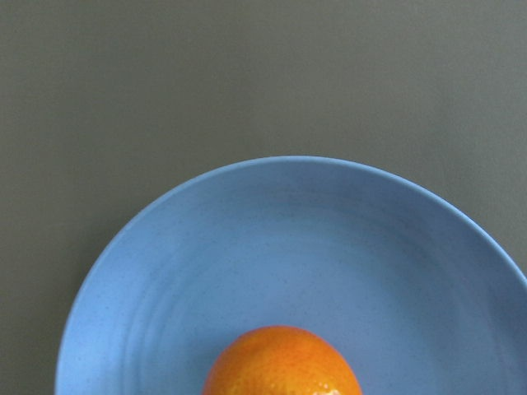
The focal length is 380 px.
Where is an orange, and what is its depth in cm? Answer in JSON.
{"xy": [282, 362], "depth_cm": 15.4}
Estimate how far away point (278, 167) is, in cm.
17.2
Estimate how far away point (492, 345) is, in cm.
17.3
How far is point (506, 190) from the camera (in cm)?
18.4
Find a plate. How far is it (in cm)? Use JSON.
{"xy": [248, 248], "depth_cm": 19.7}
